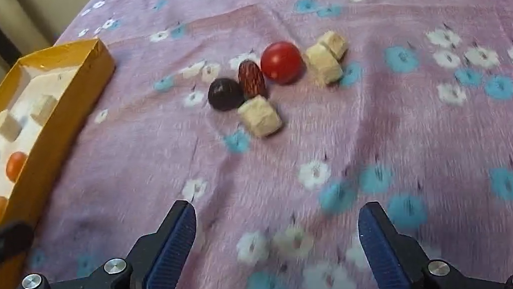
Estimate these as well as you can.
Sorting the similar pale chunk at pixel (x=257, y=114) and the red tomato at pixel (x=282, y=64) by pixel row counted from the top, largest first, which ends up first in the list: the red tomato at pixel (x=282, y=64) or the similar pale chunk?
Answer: the similar pale chunk
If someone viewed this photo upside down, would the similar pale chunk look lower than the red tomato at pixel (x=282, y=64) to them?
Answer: no
